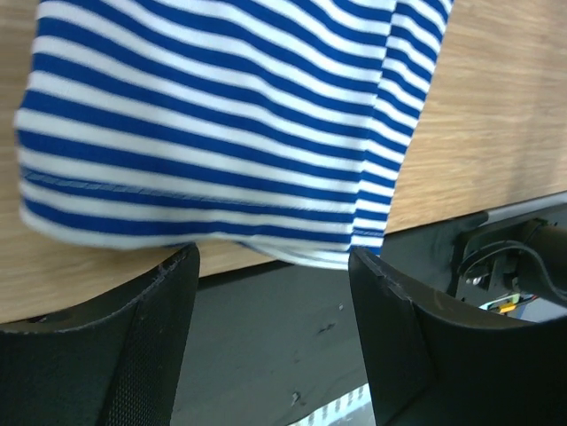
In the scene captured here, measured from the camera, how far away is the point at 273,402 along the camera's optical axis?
0.654ft

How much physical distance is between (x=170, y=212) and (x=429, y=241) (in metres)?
0.183

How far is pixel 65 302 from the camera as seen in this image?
0.427ft

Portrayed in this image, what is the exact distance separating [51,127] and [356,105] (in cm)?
11.7

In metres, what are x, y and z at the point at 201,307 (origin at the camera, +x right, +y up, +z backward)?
(-0.038, -0.042, -0.159)

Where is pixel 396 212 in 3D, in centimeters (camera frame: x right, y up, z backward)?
(7.0, 0.1, -21.6)

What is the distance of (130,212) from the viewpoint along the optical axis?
0.392 feet

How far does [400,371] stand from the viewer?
0.091m

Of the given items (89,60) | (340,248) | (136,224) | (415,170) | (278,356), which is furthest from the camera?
(415,170)

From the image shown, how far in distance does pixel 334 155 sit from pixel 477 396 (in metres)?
0.114

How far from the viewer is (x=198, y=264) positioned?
14.6cm

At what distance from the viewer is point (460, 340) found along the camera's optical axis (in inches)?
2.41

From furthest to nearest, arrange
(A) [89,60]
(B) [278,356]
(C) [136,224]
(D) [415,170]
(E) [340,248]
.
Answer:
(D) [415,170], (B) [278,356], (E) [340,248], (C) [136,224], (A) [89,60]

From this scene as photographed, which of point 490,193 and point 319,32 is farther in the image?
point 490,193

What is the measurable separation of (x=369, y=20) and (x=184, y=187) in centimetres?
10.6

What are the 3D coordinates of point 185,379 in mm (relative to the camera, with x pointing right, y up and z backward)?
(-47, -78, -164)

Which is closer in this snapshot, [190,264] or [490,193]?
[190,264]

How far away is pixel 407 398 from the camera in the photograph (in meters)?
0.087

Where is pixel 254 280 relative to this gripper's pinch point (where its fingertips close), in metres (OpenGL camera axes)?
(-0.011, -0.014, -0.022)

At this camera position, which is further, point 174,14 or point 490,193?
point 490,193

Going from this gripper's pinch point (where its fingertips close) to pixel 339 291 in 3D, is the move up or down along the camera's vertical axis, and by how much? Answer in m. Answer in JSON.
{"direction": "down", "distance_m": 0.027}

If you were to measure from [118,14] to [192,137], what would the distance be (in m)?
0.042

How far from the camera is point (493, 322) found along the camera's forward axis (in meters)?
0.072

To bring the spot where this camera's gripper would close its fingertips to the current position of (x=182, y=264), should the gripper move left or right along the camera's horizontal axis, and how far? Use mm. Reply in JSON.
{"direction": "left", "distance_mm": 33}

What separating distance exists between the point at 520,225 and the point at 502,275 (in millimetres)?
45

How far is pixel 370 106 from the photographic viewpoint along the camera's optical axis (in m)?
0.159

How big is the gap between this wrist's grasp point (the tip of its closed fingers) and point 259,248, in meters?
0.015
